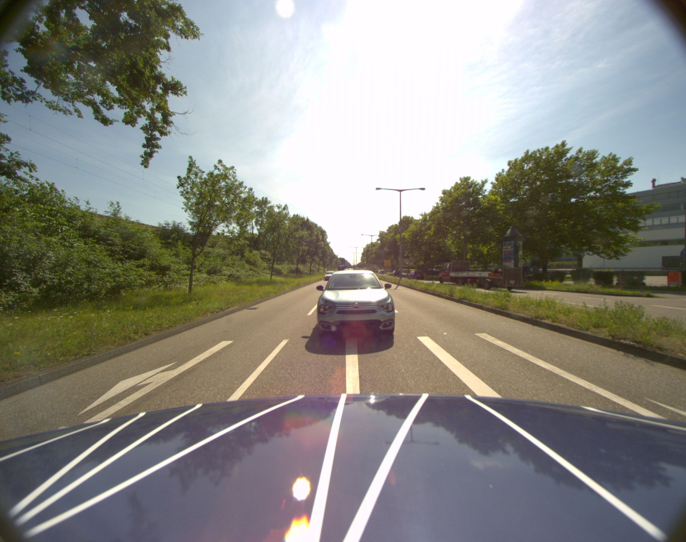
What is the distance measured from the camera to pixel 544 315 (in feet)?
21.2

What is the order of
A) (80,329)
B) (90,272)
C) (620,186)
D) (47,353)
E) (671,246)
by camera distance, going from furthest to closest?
(671,246), (620,186), (90,272), (80,329), (47,353)

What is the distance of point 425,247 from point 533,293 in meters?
26.3

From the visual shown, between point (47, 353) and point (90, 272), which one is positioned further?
point (90, 272)

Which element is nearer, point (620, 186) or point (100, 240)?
point (100, 240)

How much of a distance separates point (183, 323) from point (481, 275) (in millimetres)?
20002

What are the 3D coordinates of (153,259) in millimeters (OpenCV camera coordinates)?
(-13283, -981, 16795)

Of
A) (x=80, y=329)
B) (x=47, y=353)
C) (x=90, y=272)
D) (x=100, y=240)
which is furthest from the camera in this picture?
(x=100, y=240)

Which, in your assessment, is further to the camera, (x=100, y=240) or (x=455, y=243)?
(x=455, y=243)

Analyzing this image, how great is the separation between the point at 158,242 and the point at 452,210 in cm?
2954

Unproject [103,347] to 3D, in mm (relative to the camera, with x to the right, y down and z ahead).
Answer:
(-4980, 1513, 4976)

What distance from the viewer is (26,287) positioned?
8.45 m

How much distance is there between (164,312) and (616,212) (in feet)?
127

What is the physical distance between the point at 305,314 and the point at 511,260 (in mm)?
20372

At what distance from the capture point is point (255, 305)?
37.8 ft

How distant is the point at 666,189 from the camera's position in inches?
2841

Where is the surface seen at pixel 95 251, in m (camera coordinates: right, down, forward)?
(-11.87, -1.06, 11.51)

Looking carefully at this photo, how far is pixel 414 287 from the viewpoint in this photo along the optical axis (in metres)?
17.0

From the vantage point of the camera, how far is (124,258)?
1502cm

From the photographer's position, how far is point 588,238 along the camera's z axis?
24.5m

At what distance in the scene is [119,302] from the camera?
10222mm

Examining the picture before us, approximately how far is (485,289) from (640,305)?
29.1ft

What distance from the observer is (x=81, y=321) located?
701 centimetres
